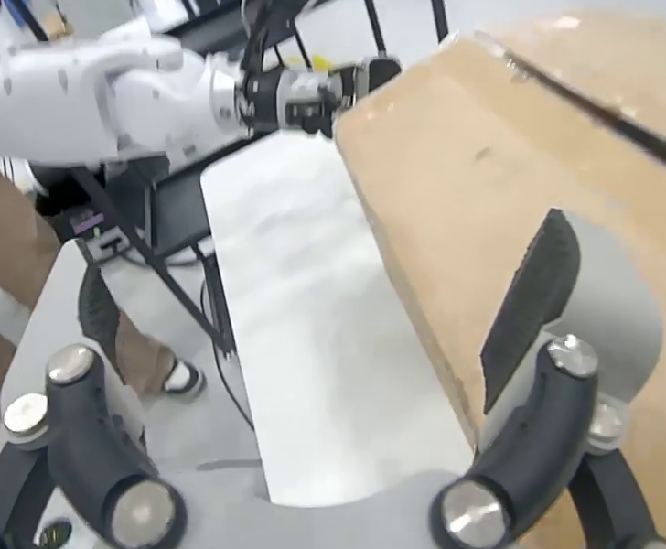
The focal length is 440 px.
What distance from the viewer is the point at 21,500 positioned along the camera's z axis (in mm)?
78

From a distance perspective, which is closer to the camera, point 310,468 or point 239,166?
point 310,468

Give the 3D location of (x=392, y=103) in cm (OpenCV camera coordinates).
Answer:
(4.1, -11.8, 30.6)

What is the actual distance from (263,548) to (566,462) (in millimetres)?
43

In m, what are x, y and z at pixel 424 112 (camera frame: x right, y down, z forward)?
(0.060, -0.104, 0.287)

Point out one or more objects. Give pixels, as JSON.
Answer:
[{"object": "box", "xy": [624, 224]}]

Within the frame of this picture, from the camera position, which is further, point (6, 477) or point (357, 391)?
point (357, 391)

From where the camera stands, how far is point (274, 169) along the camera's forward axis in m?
0.617

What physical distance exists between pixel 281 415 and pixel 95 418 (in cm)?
31.9

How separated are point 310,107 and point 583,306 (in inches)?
13.15

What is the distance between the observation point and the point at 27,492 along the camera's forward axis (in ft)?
0.261

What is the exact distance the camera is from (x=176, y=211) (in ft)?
3.195

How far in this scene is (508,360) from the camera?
0.294 ft

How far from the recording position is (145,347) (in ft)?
3.823

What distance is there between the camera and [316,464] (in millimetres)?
346

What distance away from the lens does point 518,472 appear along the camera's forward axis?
6.5 cm

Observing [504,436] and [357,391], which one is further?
[357,391]

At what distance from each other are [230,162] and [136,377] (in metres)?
0.741
